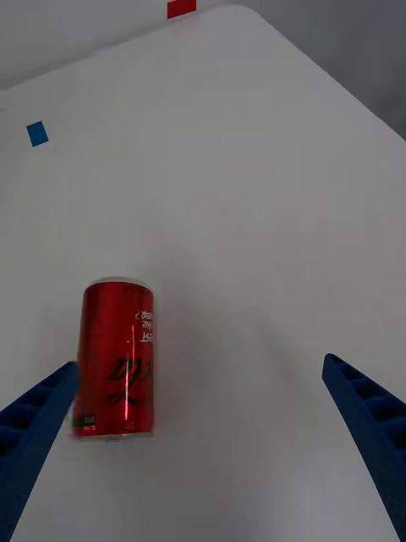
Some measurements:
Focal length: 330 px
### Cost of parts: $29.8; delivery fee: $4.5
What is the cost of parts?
The cost of parts is $29.8.

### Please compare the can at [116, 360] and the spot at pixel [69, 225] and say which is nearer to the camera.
The can at [116, 360]

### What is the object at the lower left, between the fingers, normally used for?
Holding a drink

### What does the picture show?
A shiny red can on a white surface, with two gripper fingers at the lower edges and small red and blue patches near the top.

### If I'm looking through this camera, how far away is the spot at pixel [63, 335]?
0.271 meters

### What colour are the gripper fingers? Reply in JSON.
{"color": "dark blue"}

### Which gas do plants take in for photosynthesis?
Carbon dioxide

